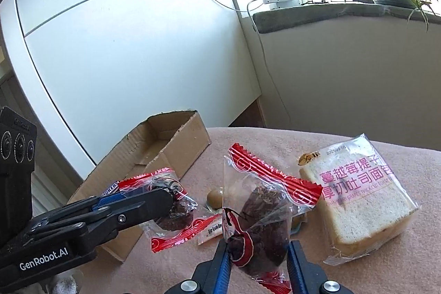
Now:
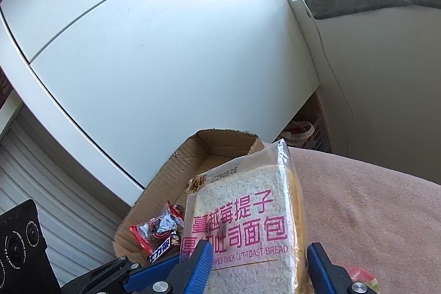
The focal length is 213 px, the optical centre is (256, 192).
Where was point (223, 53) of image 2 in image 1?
[176, 56]
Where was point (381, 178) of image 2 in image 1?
[301, 137]
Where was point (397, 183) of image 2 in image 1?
[316, 139]
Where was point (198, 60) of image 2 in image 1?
[155, 59]
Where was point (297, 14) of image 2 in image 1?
[245, 29]
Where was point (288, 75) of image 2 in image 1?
[232, 82]
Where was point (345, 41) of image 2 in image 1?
[284, 51]
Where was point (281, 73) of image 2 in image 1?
[225, 79]
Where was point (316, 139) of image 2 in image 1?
hidden
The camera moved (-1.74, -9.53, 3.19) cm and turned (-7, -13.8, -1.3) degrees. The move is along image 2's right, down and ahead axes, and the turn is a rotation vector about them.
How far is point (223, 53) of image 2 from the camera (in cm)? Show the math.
Same point in image 1: (176, 56)
Lens distortion: too large to triangulate
Depth by eye ≈ 37.8 cm
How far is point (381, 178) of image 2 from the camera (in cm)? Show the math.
Same point in image 1: (301, 137)
Lens distortion: too large to triangulate
Depth by eye ≈ 23.0 cm
